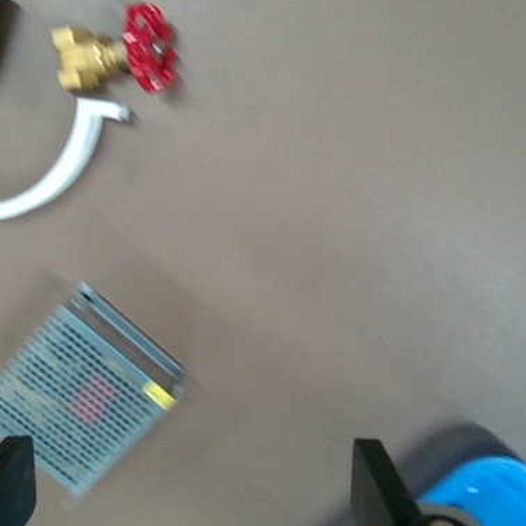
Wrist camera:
After the wrist spins the camera 360 degrees about its viewing axis, where does the red handle appear, right or left? Answer: Left.
If the red handle were pushed directly away from the centre of the photo, which way would it move in the image, left or right? Answer: Left.
